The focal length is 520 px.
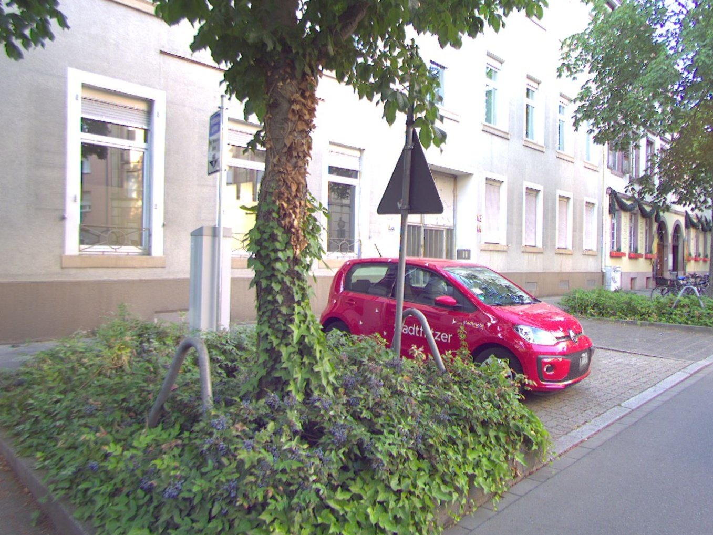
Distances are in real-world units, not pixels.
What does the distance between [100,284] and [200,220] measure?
29.0 m

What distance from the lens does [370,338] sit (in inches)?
263

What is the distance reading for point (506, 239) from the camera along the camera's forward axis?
53.2ft

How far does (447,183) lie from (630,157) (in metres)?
13.3

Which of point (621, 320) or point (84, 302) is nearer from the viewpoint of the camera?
point (84, 302)

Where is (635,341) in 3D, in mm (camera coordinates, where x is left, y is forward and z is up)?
(-5173, 9454, -1322)

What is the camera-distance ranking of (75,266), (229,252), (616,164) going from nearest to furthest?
(75,266), (616,164), (229,252)

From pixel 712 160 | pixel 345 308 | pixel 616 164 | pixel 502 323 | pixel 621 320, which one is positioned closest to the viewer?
pixel 502 323

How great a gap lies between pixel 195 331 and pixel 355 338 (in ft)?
6.83

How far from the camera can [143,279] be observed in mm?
8509

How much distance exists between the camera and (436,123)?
3.19 meters

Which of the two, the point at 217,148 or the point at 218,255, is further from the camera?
the point at 218,255

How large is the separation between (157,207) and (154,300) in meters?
1.47

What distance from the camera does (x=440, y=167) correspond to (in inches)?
570

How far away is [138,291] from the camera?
27.7 ft

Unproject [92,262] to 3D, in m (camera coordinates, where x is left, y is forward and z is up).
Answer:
(3.95, 8.01, 0.08)

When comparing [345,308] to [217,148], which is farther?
[217,148]

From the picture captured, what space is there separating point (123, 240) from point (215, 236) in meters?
27.9

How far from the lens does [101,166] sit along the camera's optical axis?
16405 mm

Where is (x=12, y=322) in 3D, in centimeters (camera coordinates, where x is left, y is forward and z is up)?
(465, 731, -72)

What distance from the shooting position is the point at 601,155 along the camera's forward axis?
21.5 metres

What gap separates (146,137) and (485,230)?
32.5 ft

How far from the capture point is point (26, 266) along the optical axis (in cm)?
746
